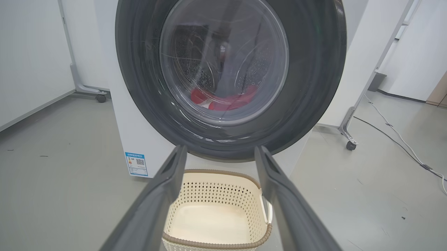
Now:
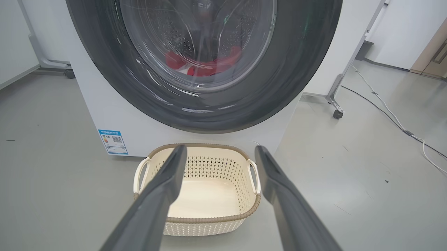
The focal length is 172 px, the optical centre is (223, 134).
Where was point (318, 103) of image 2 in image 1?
[331, 134]
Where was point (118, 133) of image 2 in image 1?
[142, 156]
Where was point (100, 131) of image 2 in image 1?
[126, 153]
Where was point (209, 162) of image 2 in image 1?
[223, 188]
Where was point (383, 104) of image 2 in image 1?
[398, 136]
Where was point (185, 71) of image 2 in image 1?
[206, 106]
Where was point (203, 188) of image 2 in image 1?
[215, 214]
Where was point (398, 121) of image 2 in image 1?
[415, 155]
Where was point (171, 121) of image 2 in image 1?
[191, 149]
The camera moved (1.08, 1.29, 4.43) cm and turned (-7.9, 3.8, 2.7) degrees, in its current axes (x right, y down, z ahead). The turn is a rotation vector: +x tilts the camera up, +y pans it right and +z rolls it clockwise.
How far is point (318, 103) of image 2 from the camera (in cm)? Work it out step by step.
In image 1: (331, 134)
Lens distortion: small
Corrected for the turn = (331, 134) rotated by (7.9, -3.8, -2.7) degrees = (316, 106)
Parallax in y = 106 - 103 = 3 px, too small to triangulate
Depth ~ 120.8 cm
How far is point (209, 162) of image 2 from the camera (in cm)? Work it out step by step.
In image 1: (223, 188)
Lens distortion: small
Corrected for the turn = (223, 188) rotated by (7.9, -3.8, -2.7) degrees = (214, 163)
Parallax in x = 214 - 209 = 5 px, too small to triangulate
Depth ~ 55.0 cm
